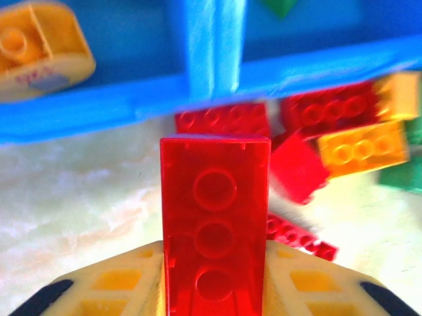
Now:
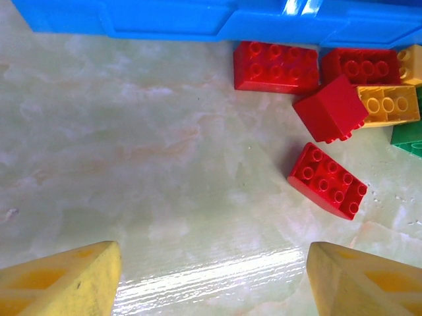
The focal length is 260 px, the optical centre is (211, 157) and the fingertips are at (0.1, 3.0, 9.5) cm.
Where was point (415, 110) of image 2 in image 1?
[402, 150]
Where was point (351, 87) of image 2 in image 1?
[307, 143]
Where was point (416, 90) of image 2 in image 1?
[404, 124]
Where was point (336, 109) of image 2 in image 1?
[287, 176]
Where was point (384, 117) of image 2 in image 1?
[358, 165]
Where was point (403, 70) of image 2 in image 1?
[381, 106]
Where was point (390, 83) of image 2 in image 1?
[364, 123]
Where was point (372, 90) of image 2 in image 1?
[340, 136]
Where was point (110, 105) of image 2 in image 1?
[49, 196]
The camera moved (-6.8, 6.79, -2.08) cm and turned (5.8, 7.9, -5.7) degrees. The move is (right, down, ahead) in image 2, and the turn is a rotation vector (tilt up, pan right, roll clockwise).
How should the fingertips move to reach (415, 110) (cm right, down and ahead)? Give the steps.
Same point in image 1: (402, 150)
Lens distortion: small
Corrected for the turn = (402, 150) rotated by (-5.8, -7.9, 5.7) degrees = (351, 192)
Parallax in y = 192 - 110 = 82 px
Pixels from centre = 192 - 157 = 35 px
Depth = (focal length * move down - pixels from centre * move ahead) / parallax = (260 * 6.79 - 35 * (-2.08)) / 82 = (1765.4 - (-72.8)) / 82 = 1838.2 / 82 = 22.4 cm
Right of the camera: about 17.8 cm
Down from the camera: about -4.1 cm
Offset = (right, down, depth) - fingertips = (17.8, -4.1, 22.4) - (0.1, 3.0, 9.5) = (17.7, -7.1, 12.9) cm
Between the fingers? no
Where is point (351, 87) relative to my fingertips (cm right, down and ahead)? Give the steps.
Same point in image 1: (307, 143)
Lens distortion: small
Corrected for the turn = (307, 143) rotated by (-5.8, -7.9, 5.7) degrees = (268, 177)
Parallax in y = 177 - 87 = 90 px
Pixels from centre = 177 - 157 = 20 px
Depth = (focal length * move down - pixels from centre * move ahead) / parallax = (260 * 6.79 - 20 * (-2.08)) / 90 = (1765.4 - (-41.6)) / 90 = 1807 / 90 = 20.1 cm
Right of the camera: about 11.0 cm
Down from the camera: about -5.5 cm
Offset = (right, down, depth) - fingertips = (11.0, -5.5, 20.1) - (0.1, 3.0, 9.5) = (10.9, -8.5, 10.6) cm
Between the fingers? no
